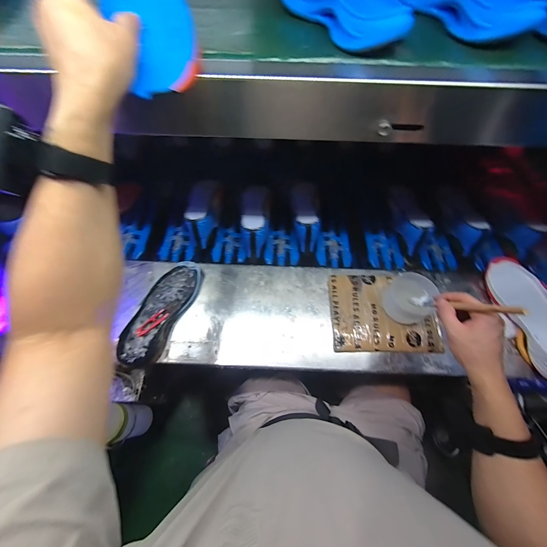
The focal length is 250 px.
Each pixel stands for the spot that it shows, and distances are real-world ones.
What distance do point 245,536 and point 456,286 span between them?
64.6 cm

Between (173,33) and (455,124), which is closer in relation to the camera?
(173,33)

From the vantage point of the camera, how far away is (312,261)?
25.46 inches

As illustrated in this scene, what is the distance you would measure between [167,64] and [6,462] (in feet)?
1.22

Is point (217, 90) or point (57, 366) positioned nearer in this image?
point (57, 366)

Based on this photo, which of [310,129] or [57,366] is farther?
[310,129]

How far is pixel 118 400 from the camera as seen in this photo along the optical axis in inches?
20.75

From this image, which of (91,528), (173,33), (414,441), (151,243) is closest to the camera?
(91,528)

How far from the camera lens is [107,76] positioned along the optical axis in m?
0.23

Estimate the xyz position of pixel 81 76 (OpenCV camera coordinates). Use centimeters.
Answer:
(-16.7, -17.2, 21.6)

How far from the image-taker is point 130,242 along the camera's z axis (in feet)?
2.26

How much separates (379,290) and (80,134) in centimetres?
57.8

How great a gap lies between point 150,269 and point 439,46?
694 millimetres

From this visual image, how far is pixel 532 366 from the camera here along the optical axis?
51.3cm

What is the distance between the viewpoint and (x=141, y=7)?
279 millimetres

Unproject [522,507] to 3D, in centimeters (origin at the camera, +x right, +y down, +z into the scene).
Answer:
(30.5, 28.7, 30.4)

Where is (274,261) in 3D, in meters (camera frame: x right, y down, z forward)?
(0.004, -0.031, 0.669)

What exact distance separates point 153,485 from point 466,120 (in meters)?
1.73

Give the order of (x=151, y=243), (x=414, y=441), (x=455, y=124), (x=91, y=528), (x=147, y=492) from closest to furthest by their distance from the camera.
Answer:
(x=91, y=528) < (x=414, y=441) < (x=151, y=243) < (x=455, y=124) < (x=147, y=492)

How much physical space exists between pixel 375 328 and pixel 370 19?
1.631 feet

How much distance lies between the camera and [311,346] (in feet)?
1.76

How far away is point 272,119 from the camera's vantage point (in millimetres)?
730

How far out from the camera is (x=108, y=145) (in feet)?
0.83
